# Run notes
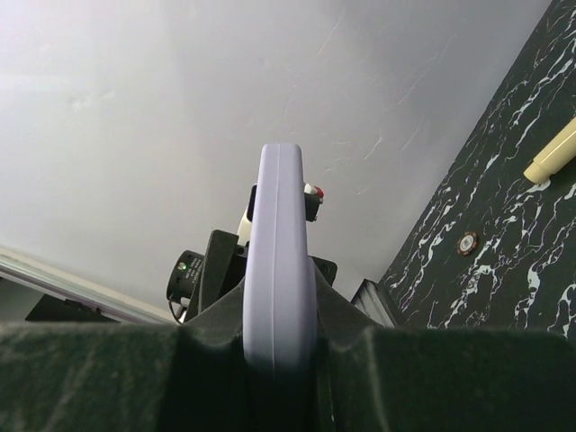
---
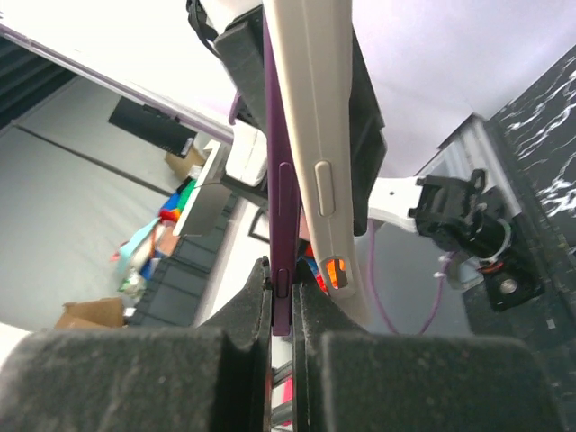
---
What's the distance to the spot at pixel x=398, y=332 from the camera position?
629 mm
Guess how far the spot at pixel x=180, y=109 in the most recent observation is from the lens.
740 mm
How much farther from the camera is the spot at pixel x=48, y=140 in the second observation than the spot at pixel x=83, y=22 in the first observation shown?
2208 mm
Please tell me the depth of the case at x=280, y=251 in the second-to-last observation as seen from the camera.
81 mm
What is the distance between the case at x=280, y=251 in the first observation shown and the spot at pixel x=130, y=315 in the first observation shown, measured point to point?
812 mm
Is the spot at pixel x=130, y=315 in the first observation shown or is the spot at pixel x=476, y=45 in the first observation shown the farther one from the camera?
the spot at pixel x=130, y=315 in the first observation shown
